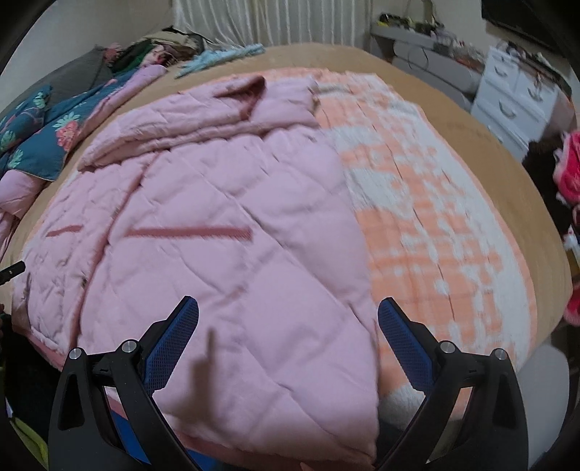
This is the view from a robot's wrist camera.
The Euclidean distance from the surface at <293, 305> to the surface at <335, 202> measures 9.6 centimeters.
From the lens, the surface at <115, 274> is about 15.9 centimeters away.
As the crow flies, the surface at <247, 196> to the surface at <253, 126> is 14.3 centimeters.
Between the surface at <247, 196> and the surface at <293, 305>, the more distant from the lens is the surface at <247, 196>.
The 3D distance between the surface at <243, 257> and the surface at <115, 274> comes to 12.8 centimeters.
